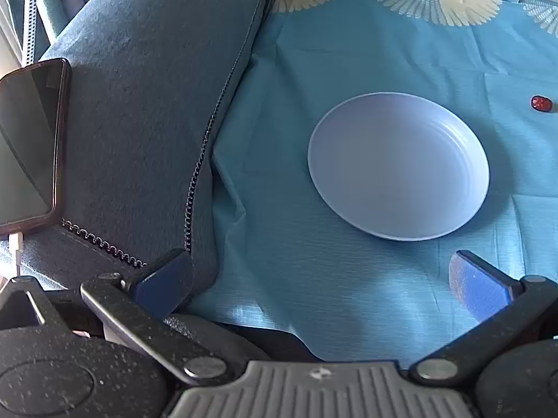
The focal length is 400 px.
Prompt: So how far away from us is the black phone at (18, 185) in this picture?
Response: Its depth is about 21.3cm.

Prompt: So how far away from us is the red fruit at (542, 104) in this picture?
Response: Its depth is about 49.0cm.

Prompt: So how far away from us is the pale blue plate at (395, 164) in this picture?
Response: Its depth is about 43.3cm.

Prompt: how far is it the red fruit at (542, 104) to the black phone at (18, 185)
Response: That's roughly 59.5cm.

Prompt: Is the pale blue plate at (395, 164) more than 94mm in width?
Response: yep

